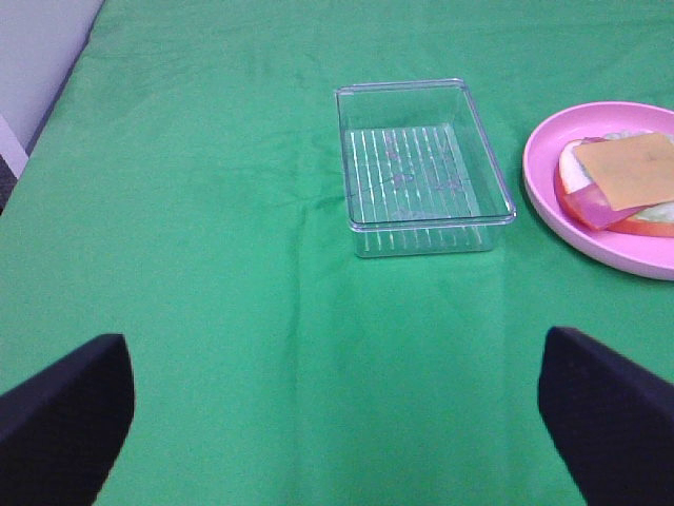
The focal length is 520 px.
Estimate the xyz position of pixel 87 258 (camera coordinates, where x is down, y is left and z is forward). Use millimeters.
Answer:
(25, 215, 456)

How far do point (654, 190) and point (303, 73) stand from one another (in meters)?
0.396

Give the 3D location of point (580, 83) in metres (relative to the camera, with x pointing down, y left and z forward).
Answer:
(-0.169, -0.285, 0.608)

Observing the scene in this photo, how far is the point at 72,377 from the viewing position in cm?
9.5

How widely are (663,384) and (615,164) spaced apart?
0.439 meters

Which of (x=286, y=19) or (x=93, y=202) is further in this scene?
(x=286, y=19)

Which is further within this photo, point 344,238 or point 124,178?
point 124,178

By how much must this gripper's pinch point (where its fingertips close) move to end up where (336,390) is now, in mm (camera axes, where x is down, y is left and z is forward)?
(83, -1, 252)

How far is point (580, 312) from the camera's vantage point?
0.411 meters

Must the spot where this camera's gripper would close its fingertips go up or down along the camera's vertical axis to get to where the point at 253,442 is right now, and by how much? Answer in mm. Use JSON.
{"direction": "down", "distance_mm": 111}

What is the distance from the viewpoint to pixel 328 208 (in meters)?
0.489

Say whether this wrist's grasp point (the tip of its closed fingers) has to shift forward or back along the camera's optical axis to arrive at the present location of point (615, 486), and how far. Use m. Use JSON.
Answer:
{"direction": "back", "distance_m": 0.027}

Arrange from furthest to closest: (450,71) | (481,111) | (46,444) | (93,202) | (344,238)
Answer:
1. (450,71)
2. (481,111)
3. (93,202)
4. (344,238)
5. (46,444)

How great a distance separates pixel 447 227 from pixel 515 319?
0.089 meters

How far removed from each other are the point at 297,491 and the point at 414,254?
207mm

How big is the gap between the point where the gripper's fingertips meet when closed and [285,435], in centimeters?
25.8

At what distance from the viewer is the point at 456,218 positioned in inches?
16.44

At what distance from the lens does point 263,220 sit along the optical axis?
48.0 centimetres

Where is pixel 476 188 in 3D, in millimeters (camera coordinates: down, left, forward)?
(-39, -133, 489)

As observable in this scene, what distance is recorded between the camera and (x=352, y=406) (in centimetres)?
36.6

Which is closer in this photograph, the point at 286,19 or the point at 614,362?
the point at 614,362

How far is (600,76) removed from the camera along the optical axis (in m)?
0.617

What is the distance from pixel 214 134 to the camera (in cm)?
56.3

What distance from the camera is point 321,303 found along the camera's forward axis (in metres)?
0.420

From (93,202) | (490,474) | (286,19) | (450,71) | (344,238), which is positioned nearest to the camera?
(490,474)

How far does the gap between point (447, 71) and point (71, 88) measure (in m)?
0.451

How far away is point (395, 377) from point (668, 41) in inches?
23.18
